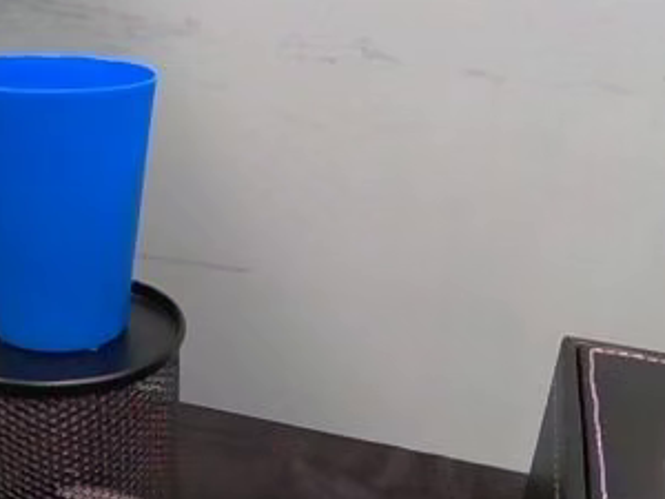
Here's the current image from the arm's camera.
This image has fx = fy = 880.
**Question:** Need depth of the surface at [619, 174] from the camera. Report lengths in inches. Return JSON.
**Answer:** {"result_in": 25.9}

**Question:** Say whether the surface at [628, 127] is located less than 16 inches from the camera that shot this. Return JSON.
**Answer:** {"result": false}

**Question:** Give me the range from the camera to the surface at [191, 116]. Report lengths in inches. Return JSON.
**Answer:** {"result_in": 27.4}

